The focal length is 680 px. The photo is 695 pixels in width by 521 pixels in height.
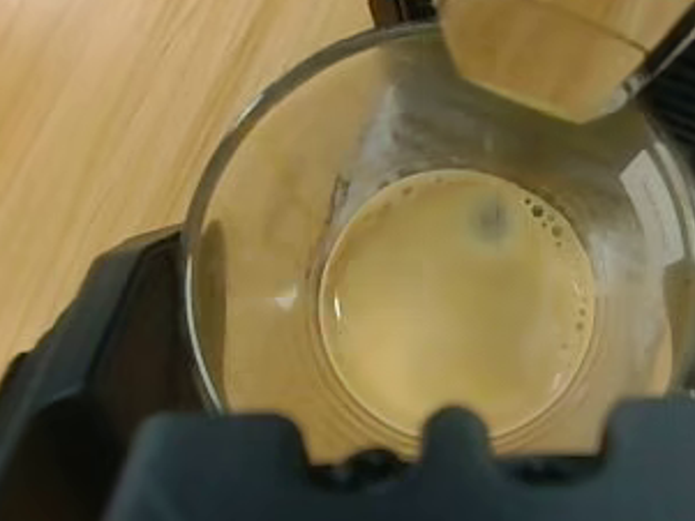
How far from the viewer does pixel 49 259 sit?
218 mm

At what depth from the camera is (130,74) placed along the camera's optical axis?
223mm

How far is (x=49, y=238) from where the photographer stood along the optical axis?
21.9 cm

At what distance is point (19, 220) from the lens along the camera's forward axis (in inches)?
8.72

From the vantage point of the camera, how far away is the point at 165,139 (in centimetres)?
21.8

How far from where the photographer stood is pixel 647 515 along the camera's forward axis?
0.154 ft

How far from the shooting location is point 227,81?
0.716 ft

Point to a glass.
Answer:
(446, 250)

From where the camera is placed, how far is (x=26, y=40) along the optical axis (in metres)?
0.23

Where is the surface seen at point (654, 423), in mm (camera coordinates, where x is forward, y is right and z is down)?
(53, 25, 13)
